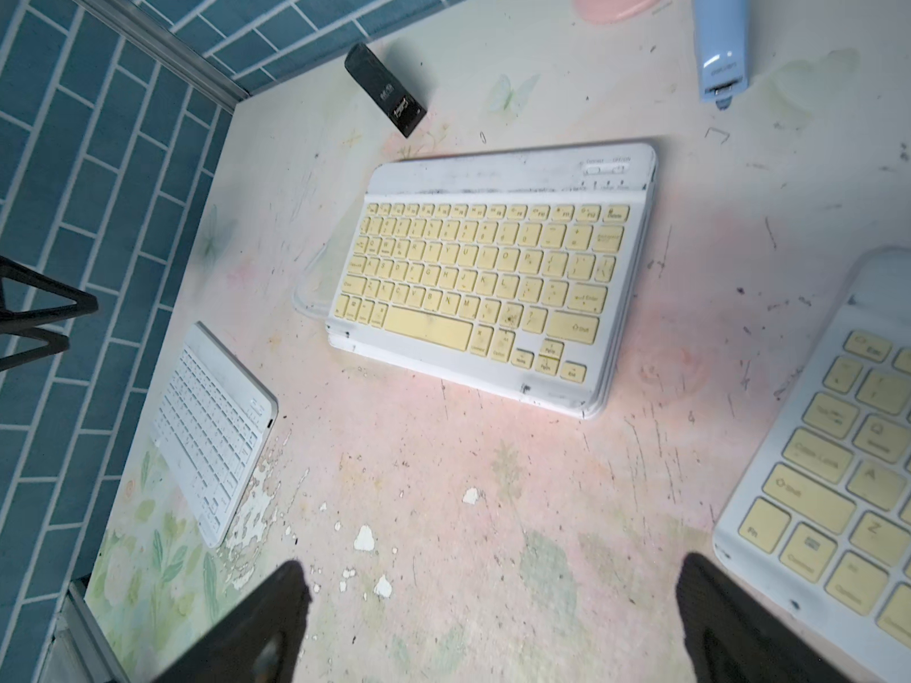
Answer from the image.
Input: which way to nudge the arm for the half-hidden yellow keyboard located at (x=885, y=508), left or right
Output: right
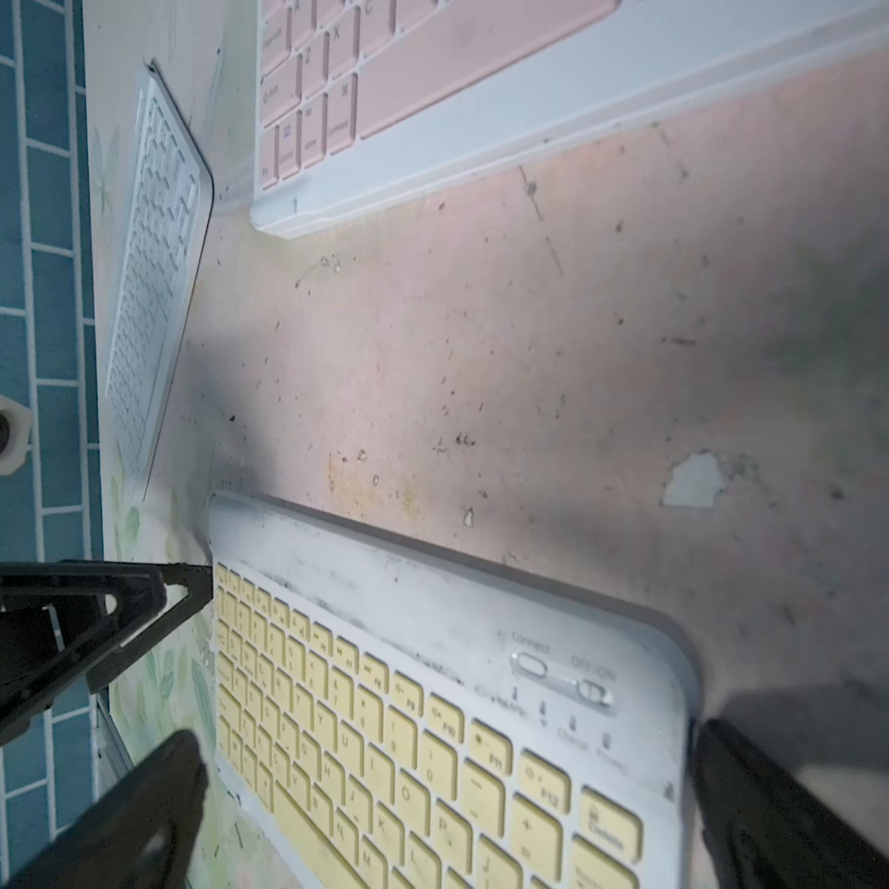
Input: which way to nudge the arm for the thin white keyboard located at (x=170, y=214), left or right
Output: left
